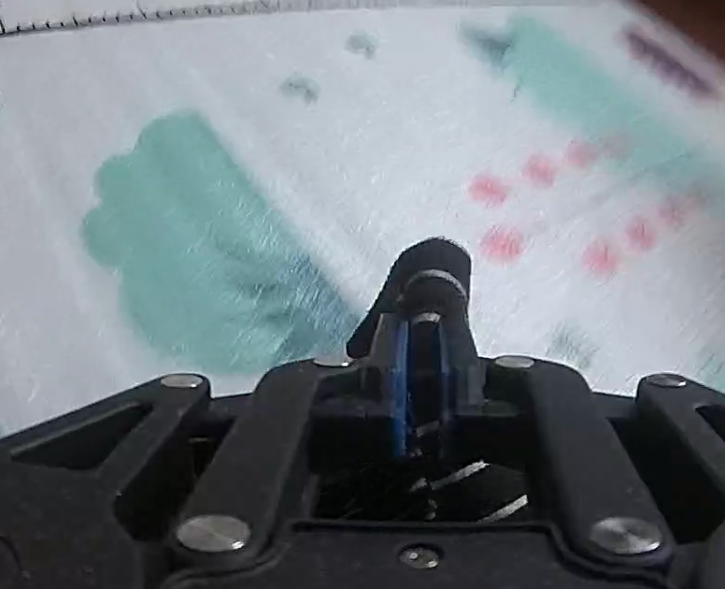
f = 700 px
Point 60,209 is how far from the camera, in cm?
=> roughly 28.8 cm
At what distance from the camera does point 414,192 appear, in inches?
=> roughly 14.7 in
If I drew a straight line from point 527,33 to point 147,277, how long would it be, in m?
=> roughly 0.450 m
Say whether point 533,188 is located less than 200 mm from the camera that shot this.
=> no
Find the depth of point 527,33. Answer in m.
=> roughly 0.586 m
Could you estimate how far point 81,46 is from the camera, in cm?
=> roughly 37.4 cm
